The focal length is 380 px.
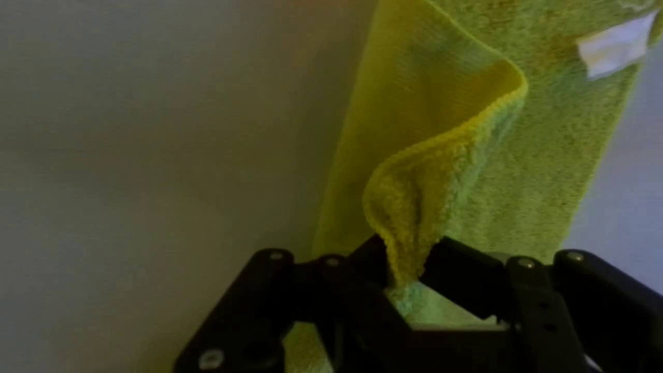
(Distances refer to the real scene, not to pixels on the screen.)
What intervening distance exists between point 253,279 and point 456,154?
80 mm

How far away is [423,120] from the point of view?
0.16 meters

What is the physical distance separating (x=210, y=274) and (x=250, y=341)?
124 millimetres

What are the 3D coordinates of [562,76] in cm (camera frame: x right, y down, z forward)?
(10.3, -5.0, 17.1)

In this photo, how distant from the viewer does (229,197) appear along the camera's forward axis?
0.586 feet

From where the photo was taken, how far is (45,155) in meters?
0.15

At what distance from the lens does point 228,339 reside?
89 millimetres

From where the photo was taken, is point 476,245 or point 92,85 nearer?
point 92,85

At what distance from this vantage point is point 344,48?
15.0 centimetres

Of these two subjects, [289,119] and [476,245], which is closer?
[289,119]

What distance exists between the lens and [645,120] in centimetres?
19.9

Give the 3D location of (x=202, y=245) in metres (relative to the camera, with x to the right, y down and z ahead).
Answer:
(-0.066, 0.029, 0.191)

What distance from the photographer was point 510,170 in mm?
185

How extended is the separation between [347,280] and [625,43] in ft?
0.54

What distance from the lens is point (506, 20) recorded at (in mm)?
155

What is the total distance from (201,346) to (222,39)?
0.344 feet

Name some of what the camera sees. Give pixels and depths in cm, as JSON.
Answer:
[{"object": "white label", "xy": [616, 44], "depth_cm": 16.8}, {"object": "yellow-green towel", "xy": [538, 155], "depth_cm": 18.6}]

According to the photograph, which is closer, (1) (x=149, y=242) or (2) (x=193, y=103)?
(2) (x=193, y=103)
